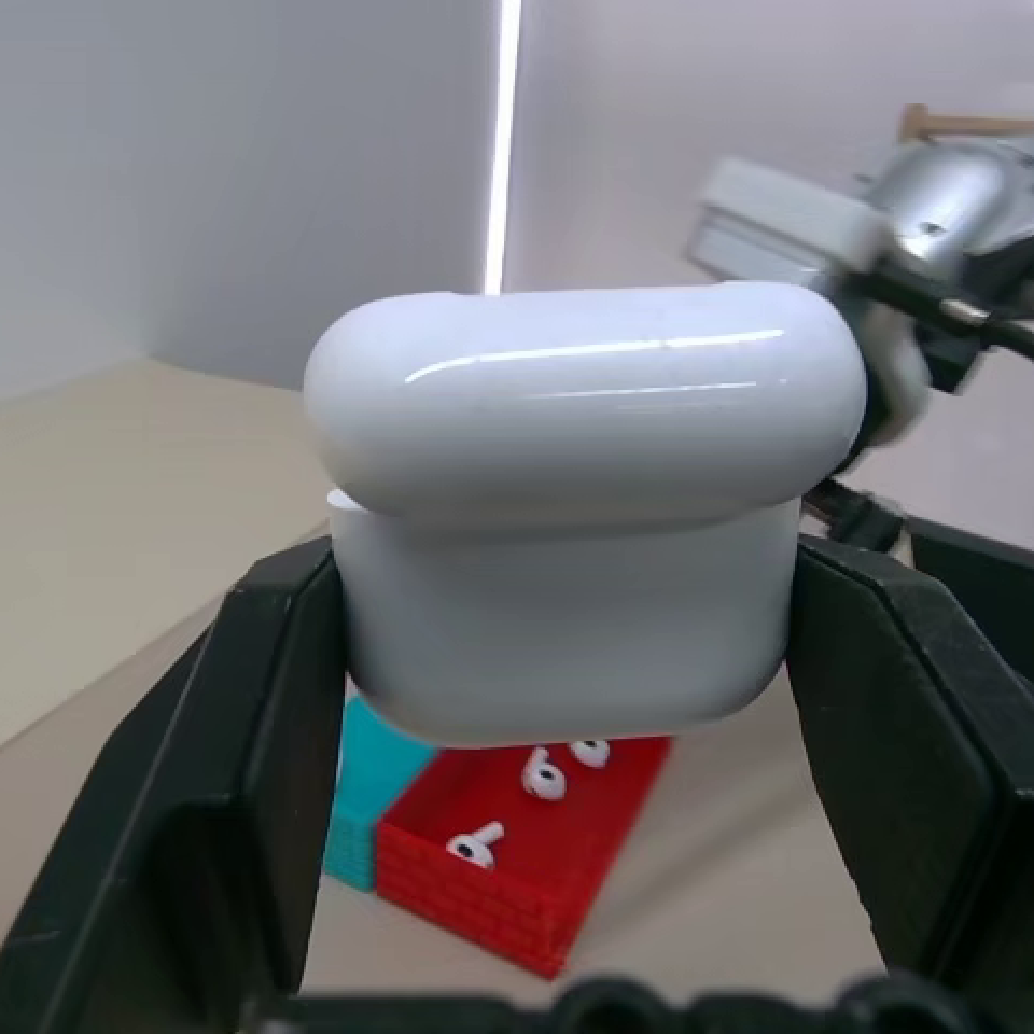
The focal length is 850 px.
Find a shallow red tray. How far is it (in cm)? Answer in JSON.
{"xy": [520, 910], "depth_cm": 27.1}
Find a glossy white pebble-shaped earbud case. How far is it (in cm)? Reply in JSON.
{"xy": [574, 472], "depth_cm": 7.5}
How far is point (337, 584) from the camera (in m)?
0.09
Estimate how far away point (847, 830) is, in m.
0.08
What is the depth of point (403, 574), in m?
0.09
